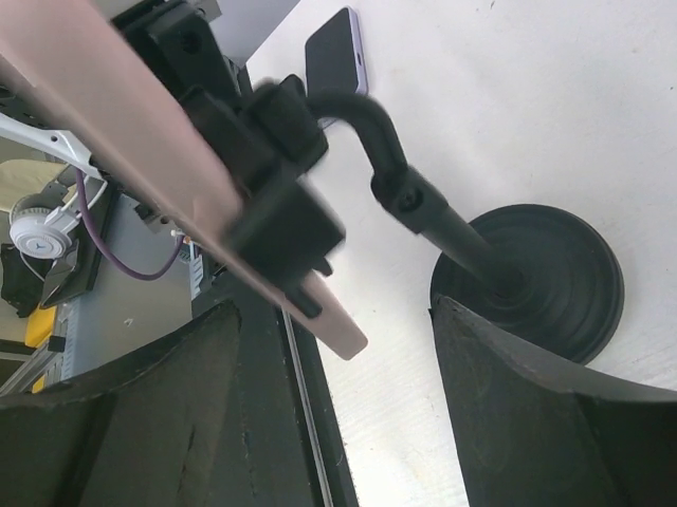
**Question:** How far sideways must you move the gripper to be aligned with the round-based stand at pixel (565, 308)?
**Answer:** right by 5.1 inches

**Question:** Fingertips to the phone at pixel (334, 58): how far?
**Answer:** 15.3 inches

